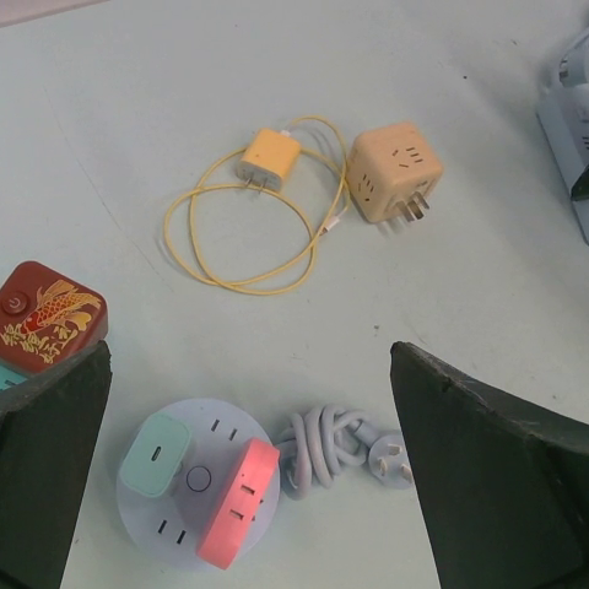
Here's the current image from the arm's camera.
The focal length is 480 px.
Annotating this image, I draw a line starting at the gripper and ending at the teal plug near (150, 465). Does it head left or right?
Answer: left
To close the gap between the pink plug near (243, 491) and the teal plug near (150, 465) by moving only the teal plug near (150, 465), which way should the arm slide it in the image, right or left?
Answer: right
